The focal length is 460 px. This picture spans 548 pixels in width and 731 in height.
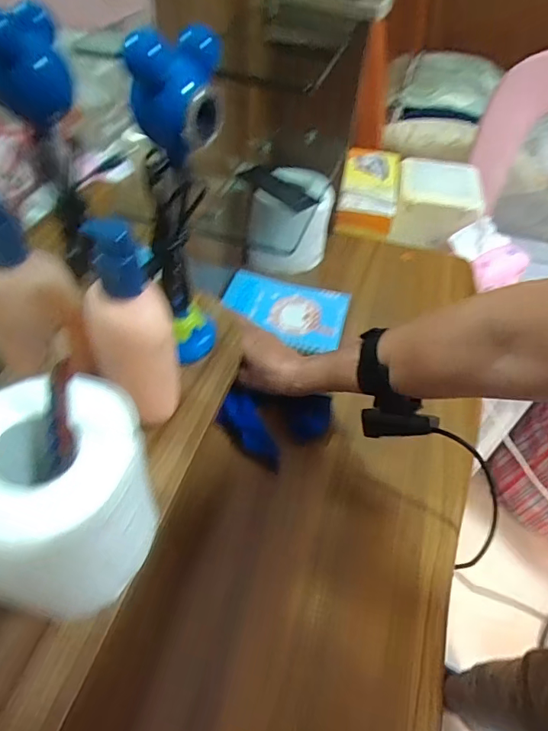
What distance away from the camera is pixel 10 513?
0.220 m

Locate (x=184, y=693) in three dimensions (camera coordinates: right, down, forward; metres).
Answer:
(-0.091, 0.332, 0.469)

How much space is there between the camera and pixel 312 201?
21.94 inches

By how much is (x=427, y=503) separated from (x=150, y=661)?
331mm

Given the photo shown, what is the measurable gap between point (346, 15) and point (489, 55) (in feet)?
6.124

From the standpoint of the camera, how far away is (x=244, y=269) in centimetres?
70.4

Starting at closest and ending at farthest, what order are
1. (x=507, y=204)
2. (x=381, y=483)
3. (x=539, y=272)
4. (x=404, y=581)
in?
(x=404, y=581)
(x=381, y=483)
(x=539, y=272)
(x=507, y=204)

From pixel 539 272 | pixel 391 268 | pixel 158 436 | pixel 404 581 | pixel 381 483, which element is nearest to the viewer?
pixel 158 436

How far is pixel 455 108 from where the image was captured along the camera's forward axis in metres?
1.437

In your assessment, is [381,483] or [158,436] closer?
[158,436]

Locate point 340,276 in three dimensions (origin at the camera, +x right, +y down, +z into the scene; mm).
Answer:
(104, -140, 732)

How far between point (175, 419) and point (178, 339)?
3.00 inches

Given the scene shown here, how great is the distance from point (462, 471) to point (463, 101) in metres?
1.402

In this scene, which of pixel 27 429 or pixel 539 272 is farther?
pixel 539 272

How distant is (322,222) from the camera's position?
0.663 metres

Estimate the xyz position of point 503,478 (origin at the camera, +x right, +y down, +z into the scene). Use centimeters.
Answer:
(58.4, 28.7, 118.2)

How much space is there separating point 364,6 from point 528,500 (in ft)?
3.585

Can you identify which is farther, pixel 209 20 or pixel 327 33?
pixel 327 33

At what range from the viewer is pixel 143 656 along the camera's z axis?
479 millimetres

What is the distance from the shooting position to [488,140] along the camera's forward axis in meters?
0.969

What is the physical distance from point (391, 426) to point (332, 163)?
489mm

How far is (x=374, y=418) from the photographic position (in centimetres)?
45.9

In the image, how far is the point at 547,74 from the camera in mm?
823
